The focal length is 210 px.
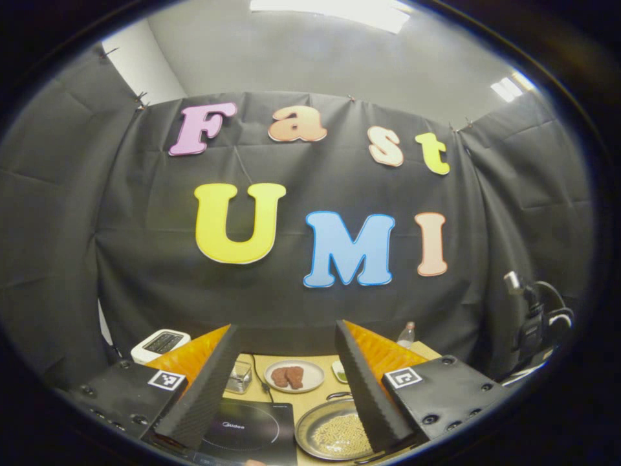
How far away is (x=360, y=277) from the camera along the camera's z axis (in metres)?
0.796

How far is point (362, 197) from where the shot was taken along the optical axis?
834 mm

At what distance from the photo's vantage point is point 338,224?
31.33 inches

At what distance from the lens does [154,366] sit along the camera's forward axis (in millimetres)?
64

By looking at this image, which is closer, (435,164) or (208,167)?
(208,167)

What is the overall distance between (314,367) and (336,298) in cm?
33.3

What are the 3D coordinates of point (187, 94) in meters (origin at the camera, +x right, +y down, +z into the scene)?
(-1.392, -1.946, 1.625)

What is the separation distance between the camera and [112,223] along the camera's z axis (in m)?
0.589

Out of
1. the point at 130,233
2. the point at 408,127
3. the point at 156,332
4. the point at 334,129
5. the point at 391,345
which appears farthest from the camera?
the point at 408,127

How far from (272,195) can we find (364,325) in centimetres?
72.4

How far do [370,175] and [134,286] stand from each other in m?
1.164

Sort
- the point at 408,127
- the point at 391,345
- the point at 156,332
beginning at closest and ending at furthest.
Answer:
the point at 391,345, the point at 156,332, the point at 408,127

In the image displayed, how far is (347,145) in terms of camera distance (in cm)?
85.3

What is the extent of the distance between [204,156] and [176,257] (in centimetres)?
49.4

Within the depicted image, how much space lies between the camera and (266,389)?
46.7cm

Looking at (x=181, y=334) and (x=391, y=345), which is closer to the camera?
(x=391, y=345)

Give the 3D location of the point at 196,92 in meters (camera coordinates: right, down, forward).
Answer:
(-1.263, -1.937, 1.617)

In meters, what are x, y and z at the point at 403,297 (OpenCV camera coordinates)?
(0.430, 0.321, 0.825)

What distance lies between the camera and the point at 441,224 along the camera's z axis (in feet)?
2.862

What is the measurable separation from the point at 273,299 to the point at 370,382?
71.8 centimetres

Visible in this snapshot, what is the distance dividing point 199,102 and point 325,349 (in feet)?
4.926

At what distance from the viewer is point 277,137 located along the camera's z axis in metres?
0.815

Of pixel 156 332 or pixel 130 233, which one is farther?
pixel 130 233
